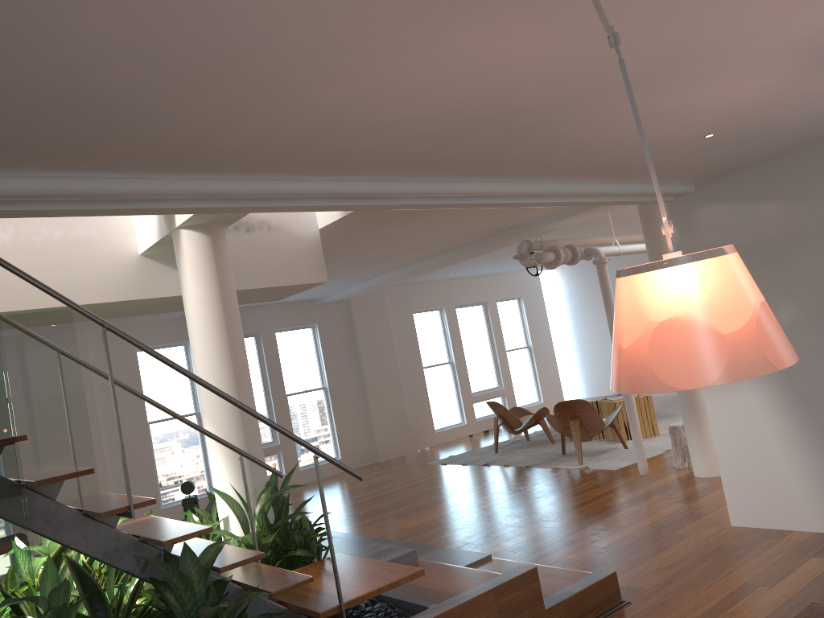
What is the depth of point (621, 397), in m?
9.317
